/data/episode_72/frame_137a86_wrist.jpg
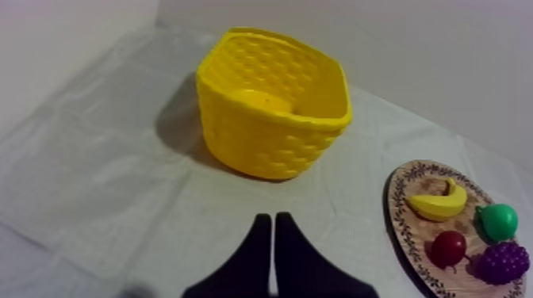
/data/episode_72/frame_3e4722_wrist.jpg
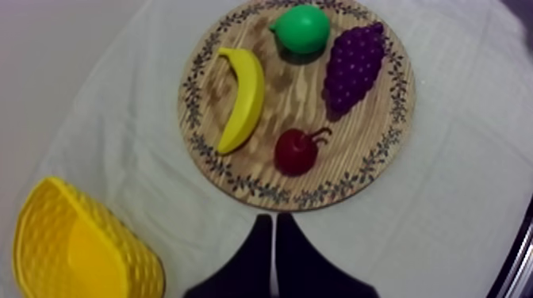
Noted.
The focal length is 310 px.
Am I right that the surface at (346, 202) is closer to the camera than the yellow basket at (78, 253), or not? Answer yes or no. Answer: Yes.
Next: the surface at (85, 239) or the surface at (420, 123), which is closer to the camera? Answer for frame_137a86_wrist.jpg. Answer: The surface at (85, 239), I think.
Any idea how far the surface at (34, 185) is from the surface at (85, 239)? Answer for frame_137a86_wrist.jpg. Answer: Looks like 0.104 metres.
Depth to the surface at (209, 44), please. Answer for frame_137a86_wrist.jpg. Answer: I'd estimate 0.660 metres.
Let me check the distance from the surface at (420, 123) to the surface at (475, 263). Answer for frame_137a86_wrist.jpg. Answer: Roughly 0.394 metres in a straight line.
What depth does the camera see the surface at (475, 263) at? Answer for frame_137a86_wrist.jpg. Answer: I'd estimate 0.355 metres.
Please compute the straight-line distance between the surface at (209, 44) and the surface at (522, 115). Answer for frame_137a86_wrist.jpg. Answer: Estimated: 0.833 metres.
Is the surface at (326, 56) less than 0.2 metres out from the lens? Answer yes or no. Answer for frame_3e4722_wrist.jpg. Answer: No.
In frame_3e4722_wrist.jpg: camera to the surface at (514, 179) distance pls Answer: Looks like 0.304 metres.
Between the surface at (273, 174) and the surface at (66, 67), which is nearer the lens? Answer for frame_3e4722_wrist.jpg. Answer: The surface at (273, 174) is nearer.
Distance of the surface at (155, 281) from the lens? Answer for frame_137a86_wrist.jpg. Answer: About 0.253 metres.
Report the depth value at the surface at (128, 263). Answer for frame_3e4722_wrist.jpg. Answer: Approximately 0.292 metres.
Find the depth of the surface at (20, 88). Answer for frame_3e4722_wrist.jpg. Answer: It's about 0.407 metres away.
